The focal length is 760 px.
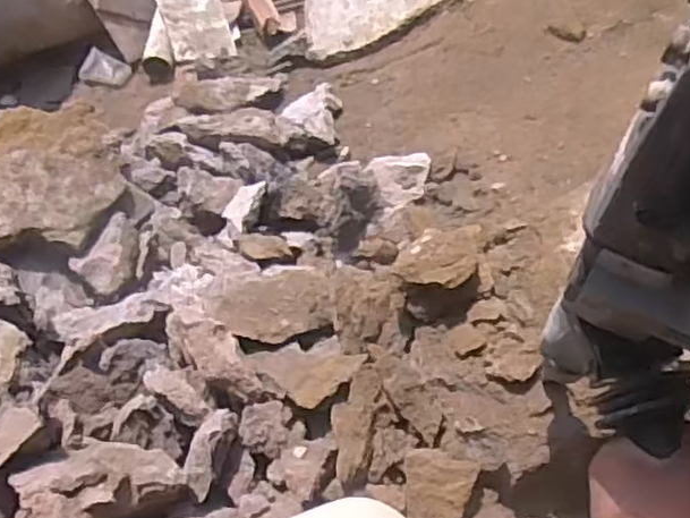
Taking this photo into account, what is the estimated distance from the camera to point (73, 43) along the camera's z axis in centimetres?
156.4

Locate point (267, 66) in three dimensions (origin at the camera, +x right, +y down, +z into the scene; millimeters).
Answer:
(-156, -391, 1568)

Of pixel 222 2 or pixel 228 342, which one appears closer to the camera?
pixel 228 342

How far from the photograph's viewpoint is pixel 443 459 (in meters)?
0.756

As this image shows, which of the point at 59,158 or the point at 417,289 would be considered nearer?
the point at 417,289

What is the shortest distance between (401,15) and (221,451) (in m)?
1.015

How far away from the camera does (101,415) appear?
2.858 feet

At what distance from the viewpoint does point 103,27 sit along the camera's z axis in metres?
1.566

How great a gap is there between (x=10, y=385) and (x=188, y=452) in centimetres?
27.0

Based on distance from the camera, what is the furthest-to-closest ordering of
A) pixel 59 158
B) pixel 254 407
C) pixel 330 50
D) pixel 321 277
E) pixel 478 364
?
pixel 330 50
pixel 59 158
pixel 321 277
pixel 254 407
pixel 478 364

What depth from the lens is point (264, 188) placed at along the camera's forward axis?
3.577 ft

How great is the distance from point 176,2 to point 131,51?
0.137 metres

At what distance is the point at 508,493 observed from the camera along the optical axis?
30.12 inches

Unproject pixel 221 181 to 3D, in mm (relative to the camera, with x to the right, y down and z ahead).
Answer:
(-179, -112, 1118)

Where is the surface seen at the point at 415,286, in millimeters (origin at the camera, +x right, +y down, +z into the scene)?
(74, 29, 797)

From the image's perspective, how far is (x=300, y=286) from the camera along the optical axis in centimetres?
92.8

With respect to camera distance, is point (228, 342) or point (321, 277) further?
point (321, 277)

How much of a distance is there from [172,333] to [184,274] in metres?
0.168

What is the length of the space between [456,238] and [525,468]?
0.789 ft

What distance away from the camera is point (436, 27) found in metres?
1.505

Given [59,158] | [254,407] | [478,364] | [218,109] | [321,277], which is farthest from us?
[218,109]

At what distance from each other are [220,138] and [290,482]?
23.19 inches

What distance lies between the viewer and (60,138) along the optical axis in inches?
43.55
